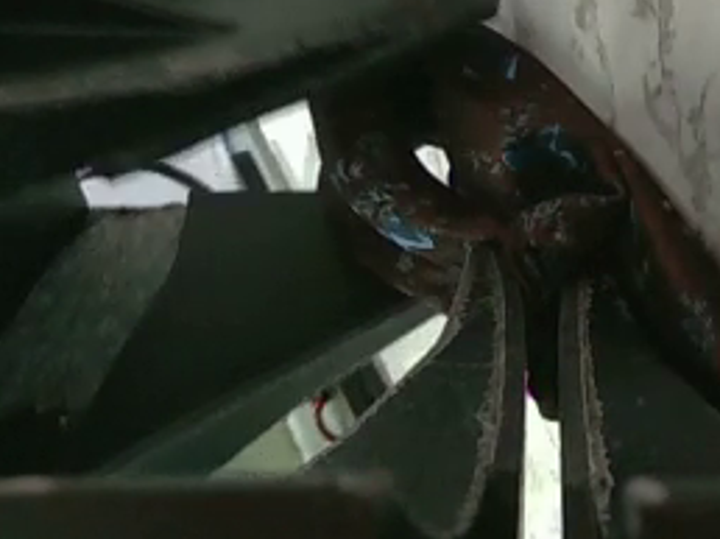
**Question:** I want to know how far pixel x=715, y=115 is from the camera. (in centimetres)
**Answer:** 10.8 cm.

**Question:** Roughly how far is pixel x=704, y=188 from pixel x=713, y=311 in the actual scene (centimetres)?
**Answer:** 1.4 cm.

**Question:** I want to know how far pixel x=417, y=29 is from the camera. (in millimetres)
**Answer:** 140 mm.

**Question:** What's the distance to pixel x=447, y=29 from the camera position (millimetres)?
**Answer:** 144 mm.

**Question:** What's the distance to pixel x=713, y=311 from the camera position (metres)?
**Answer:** 0.119 m.

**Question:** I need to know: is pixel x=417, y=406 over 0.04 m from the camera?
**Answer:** Yes.

